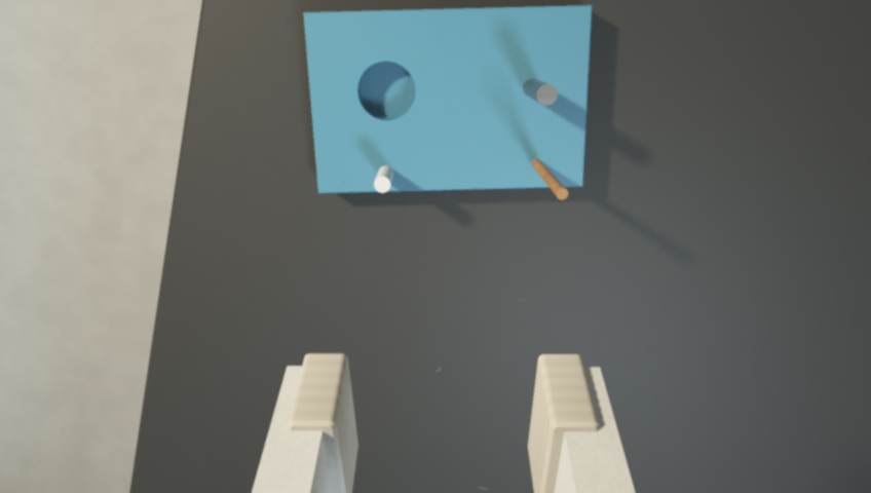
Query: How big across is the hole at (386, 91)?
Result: approximately 1.0 inches
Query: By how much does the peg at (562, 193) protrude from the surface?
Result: approximately 2.3 inches
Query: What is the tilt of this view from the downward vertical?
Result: approximately 18 deg
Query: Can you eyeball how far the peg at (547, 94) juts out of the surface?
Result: approximately 1.5 inches
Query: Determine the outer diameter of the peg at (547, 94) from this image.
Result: approximately 0.3 inches
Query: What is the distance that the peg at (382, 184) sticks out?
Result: approximately 0.9 inches
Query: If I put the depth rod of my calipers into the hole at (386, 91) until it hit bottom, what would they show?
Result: approximately 0.5 inches
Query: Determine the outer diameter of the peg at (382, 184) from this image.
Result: approximately 0.3 inches
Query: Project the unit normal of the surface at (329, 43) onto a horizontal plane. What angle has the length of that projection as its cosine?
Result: approximately 90 deg
